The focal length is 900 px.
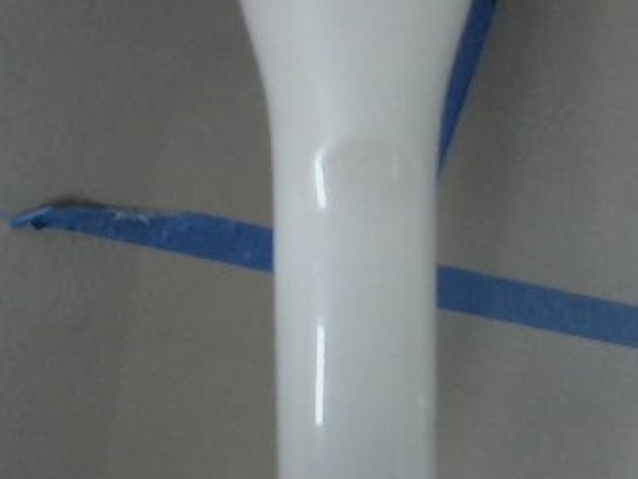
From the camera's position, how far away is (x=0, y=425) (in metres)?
0.199

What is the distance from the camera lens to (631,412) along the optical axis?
0.691 feet

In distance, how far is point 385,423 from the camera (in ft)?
0.418

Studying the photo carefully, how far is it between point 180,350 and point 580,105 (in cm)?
9.7

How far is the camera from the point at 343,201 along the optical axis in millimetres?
125

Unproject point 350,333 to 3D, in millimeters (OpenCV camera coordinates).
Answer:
(4, 13, 126)

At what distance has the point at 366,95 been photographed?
0.405 ft

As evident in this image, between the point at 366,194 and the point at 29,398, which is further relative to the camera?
the point at 29,398

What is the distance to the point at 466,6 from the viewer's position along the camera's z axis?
0.131 meters

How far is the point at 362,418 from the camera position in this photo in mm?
127

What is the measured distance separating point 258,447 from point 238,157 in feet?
0.229

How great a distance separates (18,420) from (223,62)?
0.093 m

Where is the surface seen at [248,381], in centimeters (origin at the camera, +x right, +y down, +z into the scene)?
(-1.6, 3.2, 20.0)

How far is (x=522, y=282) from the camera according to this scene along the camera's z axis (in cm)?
19.5

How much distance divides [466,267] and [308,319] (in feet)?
0.240

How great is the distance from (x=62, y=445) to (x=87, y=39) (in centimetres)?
9.2

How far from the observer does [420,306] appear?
0.423 feet

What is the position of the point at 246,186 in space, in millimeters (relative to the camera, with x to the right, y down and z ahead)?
(-15, -11, 183)

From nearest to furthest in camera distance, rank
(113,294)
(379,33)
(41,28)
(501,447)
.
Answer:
1. (379,33)
2. (41,28)
3. (113,294)
4. (501,447)

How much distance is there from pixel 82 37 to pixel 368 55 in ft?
0.231

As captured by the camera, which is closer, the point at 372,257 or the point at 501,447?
the point at 372,257

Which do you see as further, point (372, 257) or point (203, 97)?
point (203, 97)

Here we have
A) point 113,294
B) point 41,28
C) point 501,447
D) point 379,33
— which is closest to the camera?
point 379,33
